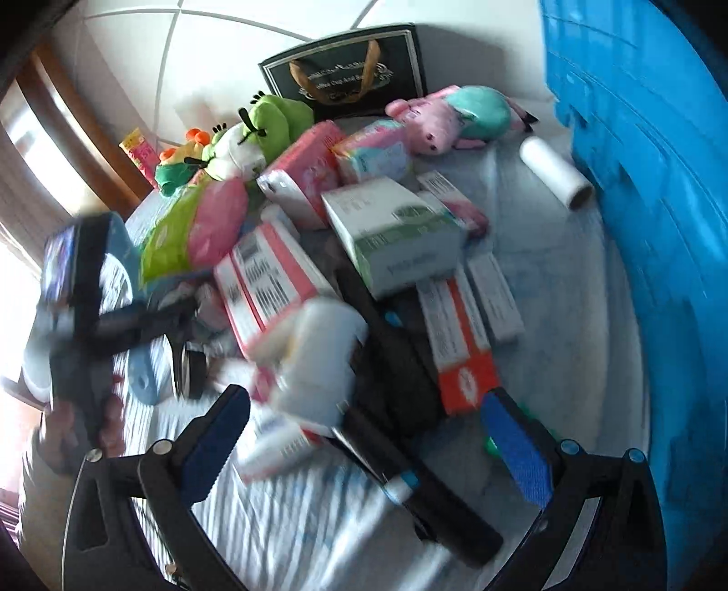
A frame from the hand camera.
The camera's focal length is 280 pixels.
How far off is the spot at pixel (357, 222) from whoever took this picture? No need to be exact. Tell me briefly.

From the lens, the spot at pixel (357, 222) is about 21 centimeters away.

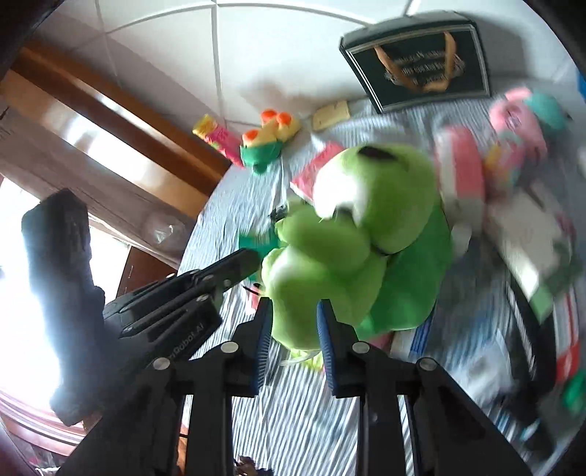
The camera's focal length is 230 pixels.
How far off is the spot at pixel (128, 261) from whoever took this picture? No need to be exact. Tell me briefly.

From the lens, the spot at pixel (128, 261) is about 131 centimeters away.

